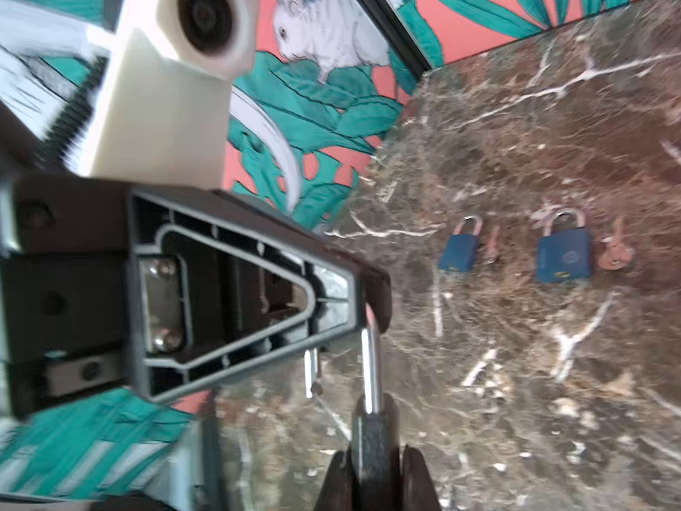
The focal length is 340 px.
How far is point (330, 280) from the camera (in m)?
0.085
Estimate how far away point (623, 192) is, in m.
0.264
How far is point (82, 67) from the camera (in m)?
0.458
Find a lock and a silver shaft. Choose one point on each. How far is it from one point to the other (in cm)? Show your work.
Lock: pixel (564, 249), depth ≈ 26.2 cm
Silver shaft: pixel (371, 333), depth ≈ 8.5 cm
Offset in the image plane ≈ 15.3 cm
Depth offset = 26.2 - 8.5 = 17.7 cm
Total distance = √(offset in the image plane² + depth offset²) = √(15.3² + 17.7²) = 23.4 cm
